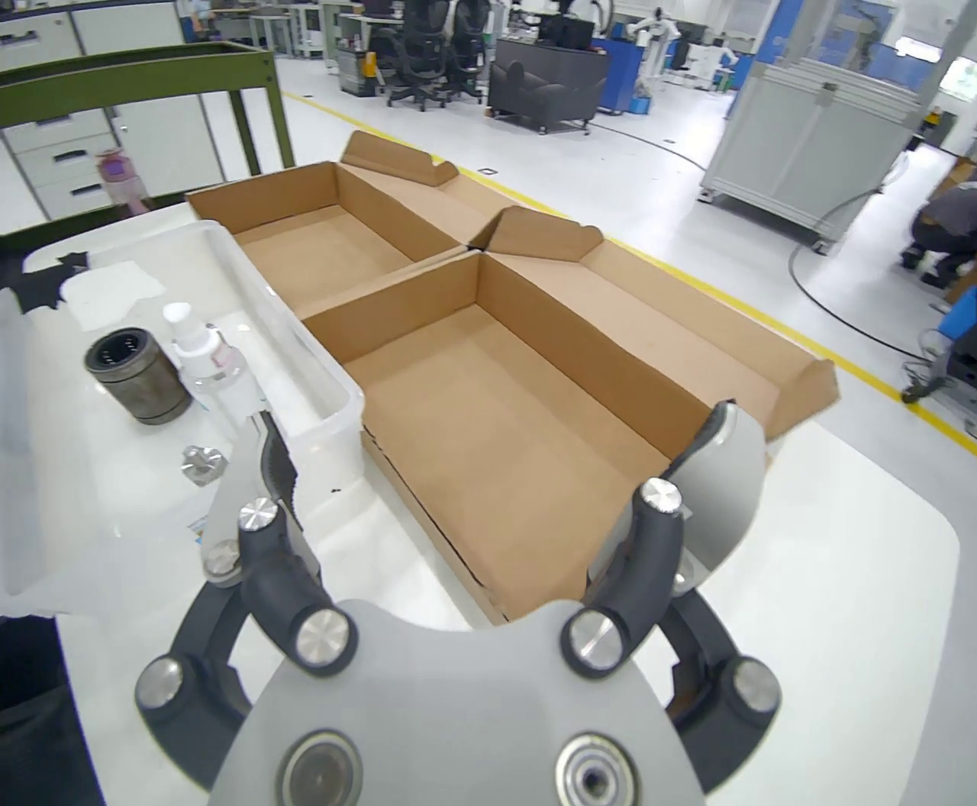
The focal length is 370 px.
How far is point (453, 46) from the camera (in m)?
3.490
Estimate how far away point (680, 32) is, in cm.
490.2
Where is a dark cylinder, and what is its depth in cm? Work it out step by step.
Pixel: (137, 373)
Opposite edges: (104, 336), (178, 415)
Span in the image = √((178 - 104)² + (415 - 336)²) = 108 px
True span ≈ 8.5 cm
Depth = focal length · true span / span in the image = 370 · 8.5 / 108 = 29.1 cm
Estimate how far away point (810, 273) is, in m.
1.945
